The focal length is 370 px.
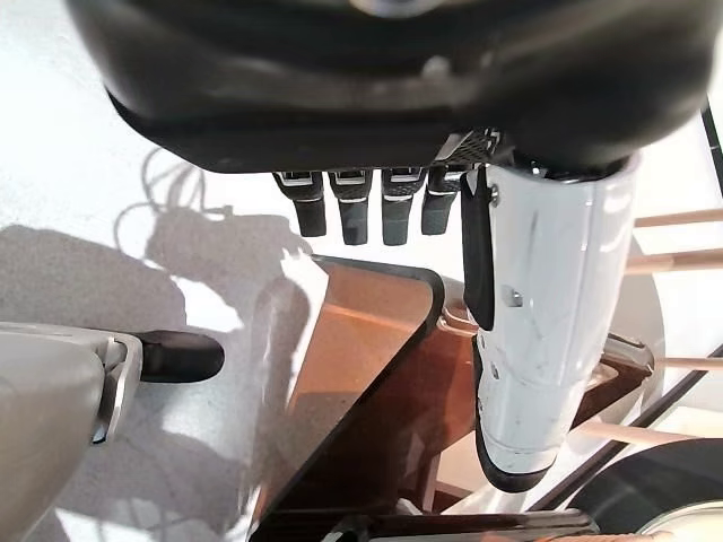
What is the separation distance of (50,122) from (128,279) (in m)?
0.213

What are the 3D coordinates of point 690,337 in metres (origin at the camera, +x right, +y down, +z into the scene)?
(0.937, 0.210, 1.055)

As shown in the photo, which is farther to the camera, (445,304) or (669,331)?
(669,331)

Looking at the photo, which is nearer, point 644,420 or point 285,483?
point 285,483

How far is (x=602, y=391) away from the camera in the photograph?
386 mm

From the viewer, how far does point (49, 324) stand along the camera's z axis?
394 mm

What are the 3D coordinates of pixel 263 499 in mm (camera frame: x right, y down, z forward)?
(-150, 327, 505)

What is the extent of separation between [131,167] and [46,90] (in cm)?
12.6

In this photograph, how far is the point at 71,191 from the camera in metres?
0.446

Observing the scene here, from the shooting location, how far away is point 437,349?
27.6 cm

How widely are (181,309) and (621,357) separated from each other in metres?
0.514

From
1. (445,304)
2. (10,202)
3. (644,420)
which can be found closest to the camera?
(445,304)

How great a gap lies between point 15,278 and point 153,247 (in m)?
0.142

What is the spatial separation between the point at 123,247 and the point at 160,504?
0.323 metres

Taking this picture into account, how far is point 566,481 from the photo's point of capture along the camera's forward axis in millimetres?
737

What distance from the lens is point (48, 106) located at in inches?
17.49

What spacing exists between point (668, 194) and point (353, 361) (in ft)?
3.807

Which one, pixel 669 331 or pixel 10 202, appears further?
pixel 669 331

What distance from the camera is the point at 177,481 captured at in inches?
18.00

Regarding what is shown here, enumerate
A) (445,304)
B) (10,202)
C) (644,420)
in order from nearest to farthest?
1. (445,304)
2. (10,202)
3. (644,420)

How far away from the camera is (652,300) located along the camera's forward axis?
0.991 m

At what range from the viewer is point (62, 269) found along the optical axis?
43.2cm

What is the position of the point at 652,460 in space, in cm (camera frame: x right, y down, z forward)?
(35.3, 24.5, 45.2)
